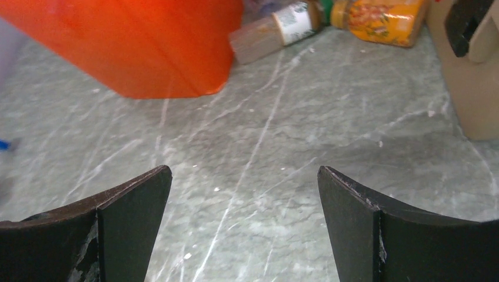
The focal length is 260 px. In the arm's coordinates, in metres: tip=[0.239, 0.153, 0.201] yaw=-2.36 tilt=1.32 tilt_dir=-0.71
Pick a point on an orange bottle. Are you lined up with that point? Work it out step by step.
Orange bottle: pixel (149, 45)
Where the gripper would land if it went straight down: (297, 217)
Error right in the picture ≈ -0.156 m
Error up in the picture ≈ 0.204 m
Picture right, in the arm's axes = (cos(yaw), sin(yaw)) = (cos(-2.36), sin(-2.36)) = (-0.710, -0.704)
Picture up, in the arm's axes = (-sin(yaw), cos(yaw)) = (0.704, -0.710)
Move = error right × picture right + error up × picture up = -0.156 × (-0.710, -0.704) + 0.204 × (0.704, -0.710) = (0.254, -0.035) m
New position = tip + move = (0.239, 0.153) + (0.254, -0.035) = (0.493, 0.118) m
Length of the move = √(0.254² + (-0.035)²) = 0.256 m
Lined up (within 0.02 m)? 0.256 ≥ 0.02, so no
